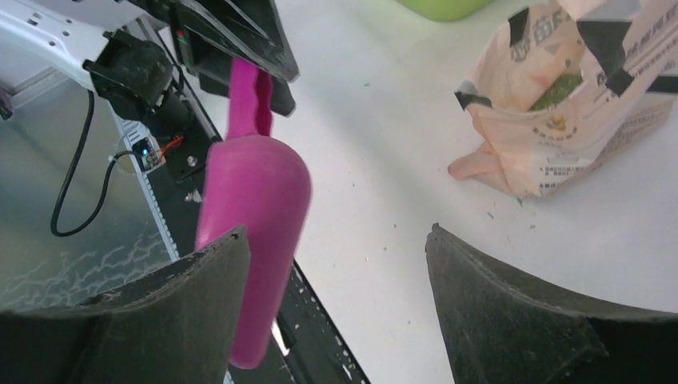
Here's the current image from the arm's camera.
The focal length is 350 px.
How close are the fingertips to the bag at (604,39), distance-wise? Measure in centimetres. 24
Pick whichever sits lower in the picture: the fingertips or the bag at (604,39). the fingertips
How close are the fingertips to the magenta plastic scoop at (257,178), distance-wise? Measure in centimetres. 5
